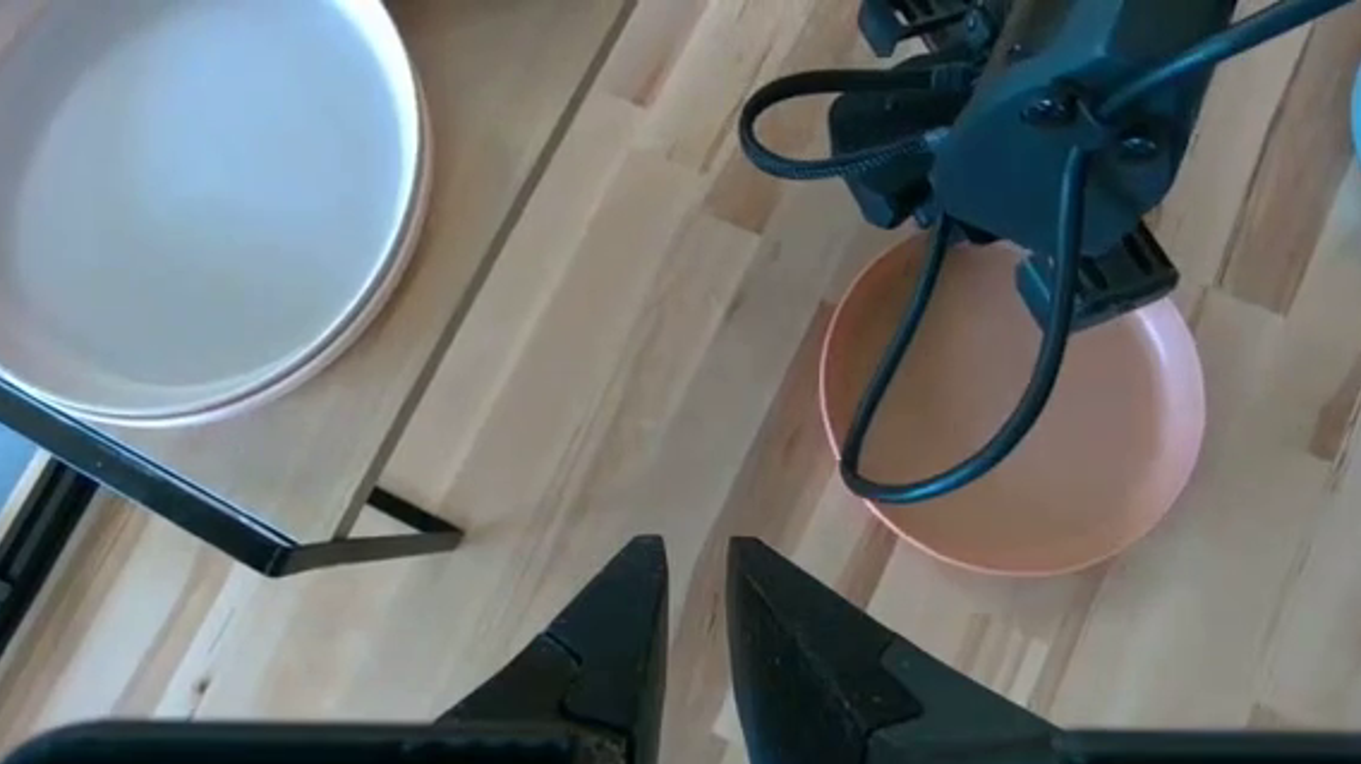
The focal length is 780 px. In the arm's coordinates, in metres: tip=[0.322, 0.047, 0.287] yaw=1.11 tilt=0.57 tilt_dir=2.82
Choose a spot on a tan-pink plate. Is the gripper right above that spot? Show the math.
Tan-pink plate: pixel (1089, 482)
Spot straight below the gripper: (707, 599)
Gap right in the picture ≈ 0.196 m
Gap up in the picture ≈ 0.058 m
Picture right, in the arm's axes = (cos(yaw), sin(yaw)) = (cos(1.11), sin(1.11)) = (0.445, 0.896)
Picture up, in the arm's axes = (-sin(yaw), cos(yaw)) = (-0.896, 0.445)
Move = gap right × picture right + gap up × picture up = 0.196 × (0.445, 0.896) + 0.058 × (-0.896, 0.445) = (0.035, 0.201) m
Target = tip + move = (0.322, 0.047) + (0.035, 0.201) = (0.357, 0.248) m
Distance to move = √(0.035² + 0.201²) = 0.204 m
Lined up (within 0.02 m)? 0.204 ≥ 0.02, so no
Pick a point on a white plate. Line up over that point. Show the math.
White plate: pixel (161, 156)
Spot straight below the gripper: (707, 599)
Gap right in the picture ≈ -0.207 m
Gap up in the picture ≈ 0.164 m
Picture right, in the arm's axes = (cos(yaw), sin(yaw)) = (cos(1.11), sin(1.11)) = (0.445, 0.896)
Picture up, in the arm's axes = (-sin(yaw), cos(yaw)) = (-0.896, 0.445)
Move = gap right × picture right + gap up × picture up = -0.207 × (0.445, 0.896) + 0.164 × (-0.896, 0.445) = (-0.239, -0.112) m
Target = tip + move = (0.322, 0.047) + (-0.239, -0.112) = (0.083, -0.065) m
Distance to move = √((-0.239)² + (-0.112)²) = 0.264 m
Lined up before the move (within 0.02 m)? 0.264 ≥ 0.02, so no
